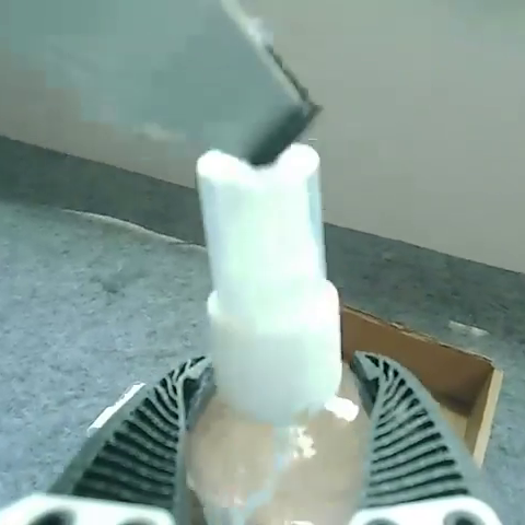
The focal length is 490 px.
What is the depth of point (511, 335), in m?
0.391
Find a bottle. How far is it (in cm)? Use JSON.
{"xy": [277, 443], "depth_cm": 10.5}
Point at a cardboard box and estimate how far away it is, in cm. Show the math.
Position in the image: (462, 380)
Endpoints: (357, 309), (492, 419)
Size in pixels = sqrt((492 - 357)^2 + (419 - 309)^2) = 174 px
Real size: about 10.9 cm
Distance from the camera = focal length * real size / size in pixels = 490 * 10.9 / 174 = 30.7 cm
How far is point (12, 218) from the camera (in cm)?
48.2
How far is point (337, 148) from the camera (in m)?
0.464
